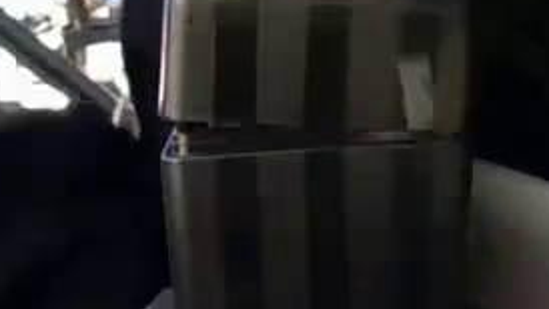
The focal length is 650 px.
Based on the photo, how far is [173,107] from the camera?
0.083m

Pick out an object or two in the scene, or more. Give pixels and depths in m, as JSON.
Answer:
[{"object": "ribbed metallic bottle", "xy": [307, 247], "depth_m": 0.083}]

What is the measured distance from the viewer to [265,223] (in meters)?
0.083

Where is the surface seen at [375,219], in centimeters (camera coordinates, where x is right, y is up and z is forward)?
(1.3, -0.8, 8.3)

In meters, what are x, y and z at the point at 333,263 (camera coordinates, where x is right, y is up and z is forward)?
(0.008, -0.014, 0.083)

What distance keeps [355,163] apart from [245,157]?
0.014m

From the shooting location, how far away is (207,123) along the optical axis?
8.3 centimetres

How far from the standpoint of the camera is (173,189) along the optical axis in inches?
3.25

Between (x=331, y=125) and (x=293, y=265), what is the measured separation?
19mm

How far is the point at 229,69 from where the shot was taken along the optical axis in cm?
8.3

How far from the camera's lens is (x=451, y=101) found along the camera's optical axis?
8.5 cm

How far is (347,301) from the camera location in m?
0.083

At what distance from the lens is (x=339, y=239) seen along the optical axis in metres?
0.083

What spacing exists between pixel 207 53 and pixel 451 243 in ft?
0.131
